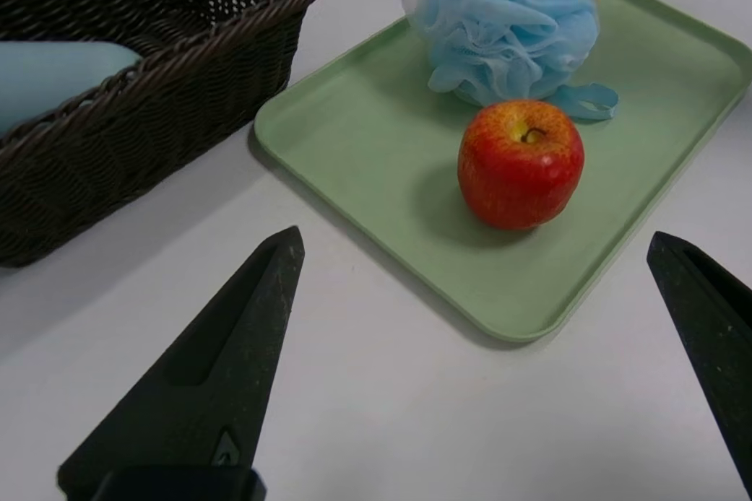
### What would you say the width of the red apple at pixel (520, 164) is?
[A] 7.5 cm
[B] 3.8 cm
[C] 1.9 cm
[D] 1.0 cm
A

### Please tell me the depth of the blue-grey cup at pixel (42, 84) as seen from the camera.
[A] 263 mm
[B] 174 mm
A

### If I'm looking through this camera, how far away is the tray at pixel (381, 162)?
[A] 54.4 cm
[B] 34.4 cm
B

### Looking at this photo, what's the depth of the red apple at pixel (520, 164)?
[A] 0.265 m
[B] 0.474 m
A

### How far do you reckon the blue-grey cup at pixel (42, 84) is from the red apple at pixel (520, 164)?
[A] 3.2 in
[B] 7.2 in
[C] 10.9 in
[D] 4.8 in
C

